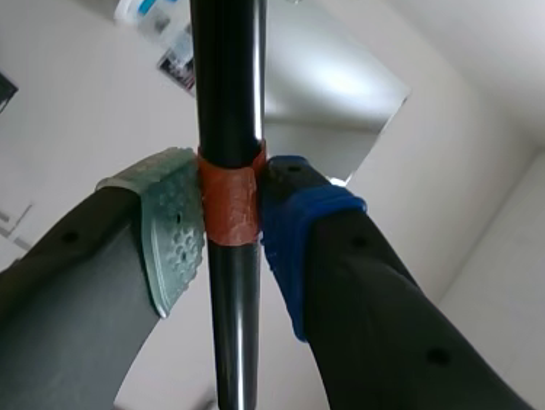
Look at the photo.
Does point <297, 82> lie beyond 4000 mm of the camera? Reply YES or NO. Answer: NO
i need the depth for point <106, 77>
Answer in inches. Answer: approximately 81.0 in
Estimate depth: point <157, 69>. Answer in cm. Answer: approximately 210.5 cm
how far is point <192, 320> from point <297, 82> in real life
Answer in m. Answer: approximately 1.053 m
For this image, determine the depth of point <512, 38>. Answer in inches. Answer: approximately 78.2 in
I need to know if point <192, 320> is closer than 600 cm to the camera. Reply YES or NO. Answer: YES
